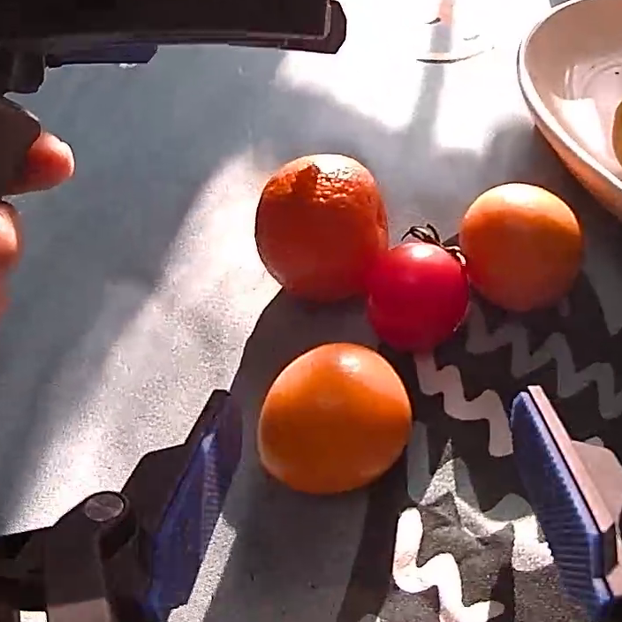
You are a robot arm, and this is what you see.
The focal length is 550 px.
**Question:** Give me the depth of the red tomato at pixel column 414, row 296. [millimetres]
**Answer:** 154 mm

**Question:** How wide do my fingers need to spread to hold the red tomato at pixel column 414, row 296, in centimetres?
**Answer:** 3.1 cm

